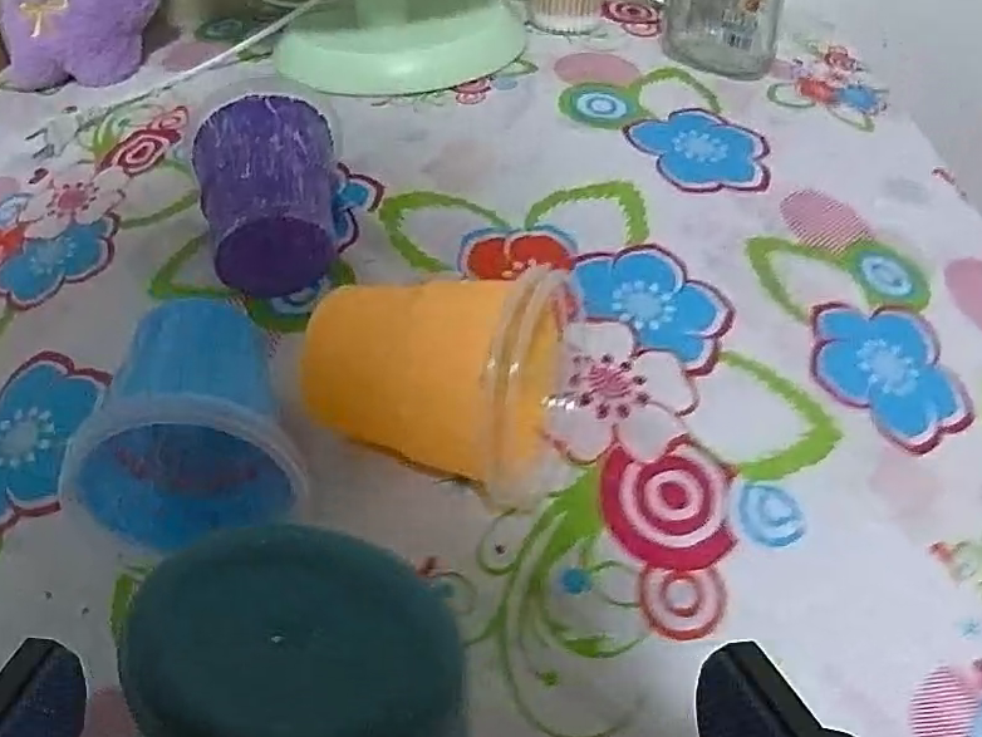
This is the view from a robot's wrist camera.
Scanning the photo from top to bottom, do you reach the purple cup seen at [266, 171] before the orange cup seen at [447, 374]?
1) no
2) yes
2
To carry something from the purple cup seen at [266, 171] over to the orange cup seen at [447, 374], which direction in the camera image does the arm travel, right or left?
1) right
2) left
1
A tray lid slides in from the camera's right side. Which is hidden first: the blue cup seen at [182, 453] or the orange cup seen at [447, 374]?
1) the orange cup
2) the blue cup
1
